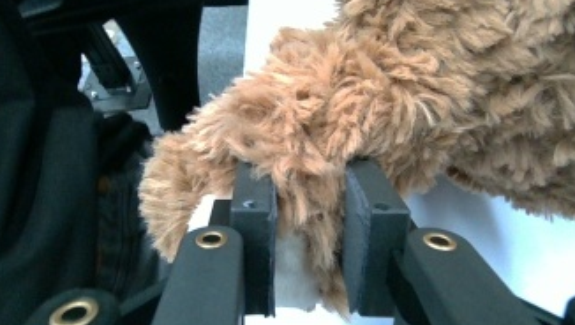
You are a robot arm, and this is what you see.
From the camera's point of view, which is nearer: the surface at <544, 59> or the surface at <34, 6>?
surface at <544, 59>
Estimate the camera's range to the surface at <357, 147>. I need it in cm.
8.9
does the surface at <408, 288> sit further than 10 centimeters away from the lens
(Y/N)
N.
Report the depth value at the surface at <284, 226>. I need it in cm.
8.8
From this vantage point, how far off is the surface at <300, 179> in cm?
8.6
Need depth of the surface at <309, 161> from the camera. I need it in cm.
8.6
